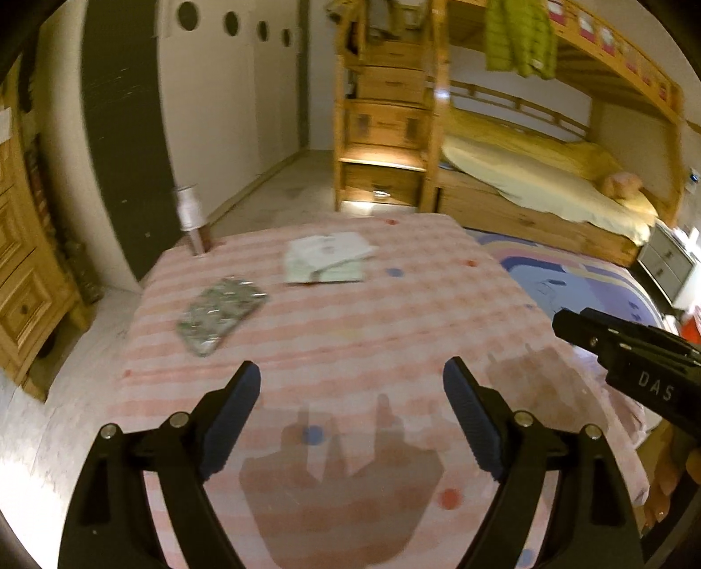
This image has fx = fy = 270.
The distance from the camera to the silvery patterned wrapper at (x=220, y=314) is 22.3 centimetres.
The distance from the camera to the wooden bunk bed at (x=529, y=181) is 102.0 centimetres.
The distance from the camera to pixel (x=188, y=104) is 83.5 centimetres.
The distance from the camera to the pink checked tablecloth at (x=396, y=331) is 22.7 centimetres.
The distance from the camera to pixel (x=504, y=357) is 20.4 centimetres.
The distance from the camera to pixel (x=268, y=523) is 10.8 centimetres.
